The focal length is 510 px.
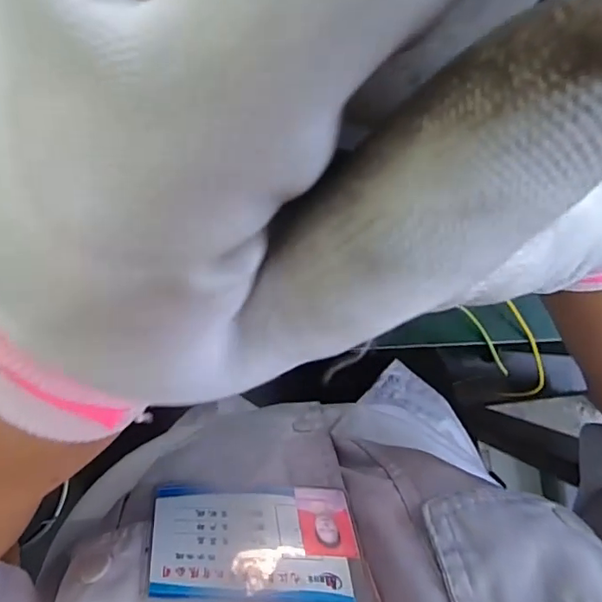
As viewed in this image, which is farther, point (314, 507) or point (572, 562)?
point (314, 507)

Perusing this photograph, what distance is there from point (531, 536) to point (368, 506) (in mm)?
70

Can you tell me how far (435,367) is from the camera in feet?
1.860

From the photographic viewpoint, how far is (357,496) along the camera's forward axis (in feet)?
0.845

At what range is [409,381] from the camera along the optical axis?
497mm

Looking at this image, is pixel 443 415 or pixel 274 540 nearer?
pixel 274 540

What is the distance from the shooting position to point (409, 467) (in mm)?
269

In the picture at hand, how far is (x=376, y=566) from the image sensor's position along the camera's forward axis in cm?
22.9

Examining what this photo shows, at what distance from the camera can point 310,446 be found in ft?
1.032

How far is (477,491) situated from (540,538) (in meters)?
0.032

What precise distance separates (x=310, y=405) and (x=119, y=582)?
0.204 metres

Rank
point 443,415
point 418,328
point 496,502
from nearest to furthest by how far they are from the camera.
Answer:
point 496,502 < point 418,328 < point 443,415

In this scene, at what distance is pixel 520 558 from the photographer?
21.0 cm

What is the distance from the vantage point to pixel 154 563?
0.666 ft

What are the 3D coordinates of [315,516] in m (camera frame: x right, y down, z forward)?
(0.005, 0.103, 0.244)

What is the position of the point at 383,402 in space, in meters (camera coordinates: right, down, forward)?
(0.071, 0.092, 0.467)

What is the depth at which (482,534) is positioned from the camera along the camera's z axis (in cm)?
21.9

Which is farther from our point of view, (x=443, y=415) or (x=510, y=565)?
(x=443, y=415)

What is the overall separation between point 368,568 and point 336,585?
0.018m

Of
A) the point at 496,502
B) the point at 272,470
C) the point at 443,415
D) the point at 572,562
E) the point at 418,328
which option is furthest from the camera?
the point at 443,415

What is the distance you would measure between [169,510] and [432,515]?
0.117m

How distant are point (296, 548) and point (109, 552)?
0.081 meters

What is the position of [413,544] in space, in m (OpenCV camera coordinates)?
(0.047, 0.106, 0.226)
